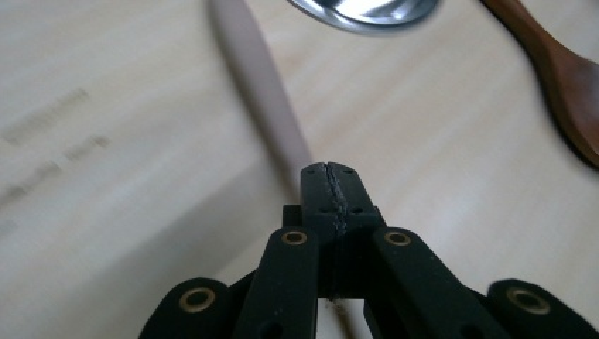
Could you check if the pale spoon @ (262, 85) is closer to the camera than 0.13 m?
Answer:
No
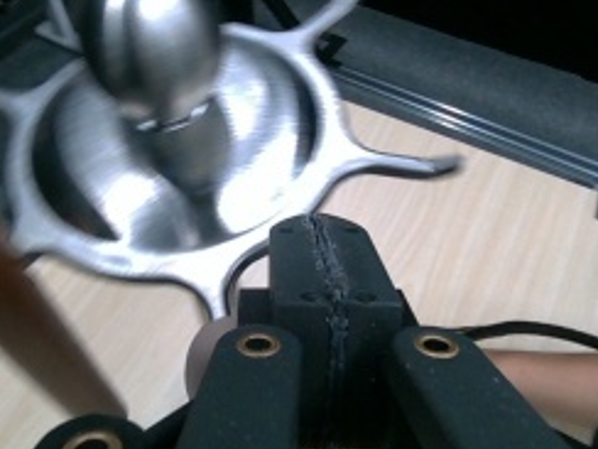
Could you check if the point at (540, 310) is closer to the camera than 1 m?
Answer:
Yes
